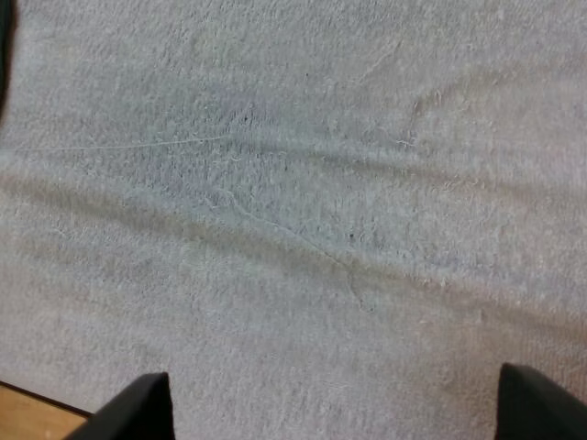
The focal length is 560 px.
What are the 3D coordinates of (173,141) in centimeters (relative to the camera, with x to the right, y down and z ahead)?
(-9.1, -6.3, 40.5)

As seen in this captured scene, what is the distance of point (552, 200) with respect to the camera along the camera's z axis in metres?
0.336

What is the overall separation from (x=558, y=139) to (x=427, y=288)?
12.1 cm

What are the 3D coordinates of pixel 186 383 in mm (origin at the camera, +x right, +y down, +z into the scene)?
(-74, 101, 365)

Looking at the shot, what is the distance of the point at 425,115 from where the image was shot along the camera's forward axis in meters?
0.369

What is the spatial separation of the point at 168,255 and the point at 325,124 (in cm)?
14.1

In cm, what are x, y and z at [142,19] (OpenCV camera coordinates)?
(-12.2, -16.3, 43.7)

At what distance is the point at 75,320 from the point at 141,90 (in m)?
0.177

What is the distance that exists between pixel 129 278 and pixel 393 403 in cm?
20.1

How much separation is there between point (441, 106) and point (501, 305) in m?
0.134

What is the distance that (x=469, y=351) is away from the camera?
0.319 metres

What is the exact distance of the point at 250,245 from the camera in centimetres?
38.0

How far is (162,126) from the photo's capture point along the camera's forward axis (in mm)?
411

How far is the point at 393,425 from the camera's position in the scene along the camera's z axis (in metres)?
0.320

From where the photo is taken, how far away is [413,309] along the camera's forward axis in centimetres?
33.2

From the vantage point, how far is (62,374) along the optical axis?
0.409 metres

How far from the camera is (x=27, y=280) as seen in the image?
42.7cm

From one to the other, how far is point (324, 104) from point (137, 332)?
20.3cm
